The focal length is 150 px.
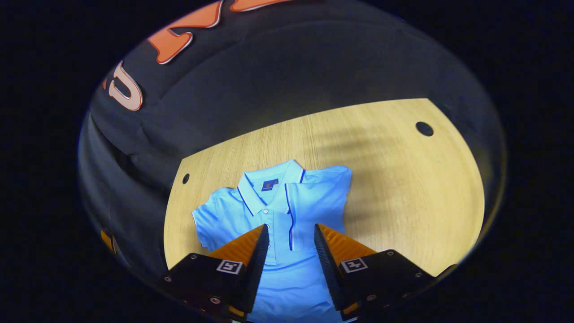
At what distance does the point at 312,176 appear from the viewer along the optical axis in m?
0.282

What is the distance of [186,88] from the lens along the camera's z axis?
0.237 m

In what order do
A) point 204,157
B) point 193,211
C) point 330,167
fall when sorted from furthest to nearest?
1. point 204,157
2. point 193,211
3. point 330,167

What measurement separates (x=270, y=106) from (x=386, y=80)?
0.322m

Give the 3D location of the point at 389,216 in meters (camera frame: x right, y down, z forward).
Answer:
(0.171, 0.098, 0.186)

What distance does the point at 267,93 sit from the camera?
0.992ft

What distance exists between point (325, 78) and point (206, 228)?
1.684ft

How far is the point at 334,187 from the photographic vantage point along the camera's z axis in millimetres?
249

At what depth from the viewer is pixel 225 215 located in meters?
0.310

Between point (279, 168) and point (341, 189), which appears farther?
point (279, 168)

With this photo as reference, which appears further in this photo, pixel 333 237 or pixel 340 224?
pixel 340 224

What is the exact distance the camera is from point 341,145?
0.982 ft

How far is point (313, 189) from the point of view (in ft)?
0.853

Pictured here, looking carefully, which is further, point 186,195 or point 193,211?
point 186,195

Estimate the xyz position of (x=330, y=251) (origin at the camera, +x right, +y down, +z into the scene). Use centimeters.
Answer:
(3.2, 7.4, 8.6)

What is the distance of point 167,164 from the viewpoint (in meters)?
0.556

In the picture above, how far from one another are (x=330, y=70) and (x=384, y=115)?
0.190 m

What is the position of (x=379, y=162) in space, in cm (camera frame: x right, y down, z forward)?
(18.0, -0.7, 24.4)

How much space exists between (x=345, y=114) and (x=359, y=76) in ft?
0.423

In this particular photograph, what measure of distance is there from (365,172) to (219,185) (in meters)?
0.374

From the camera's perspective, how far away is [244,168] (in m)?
0.375

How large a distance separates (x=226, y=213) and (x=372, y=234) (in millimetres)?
319

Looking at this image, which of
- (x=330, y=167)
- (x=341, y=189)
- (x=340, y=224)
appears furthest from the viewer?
(x=330, y=167)
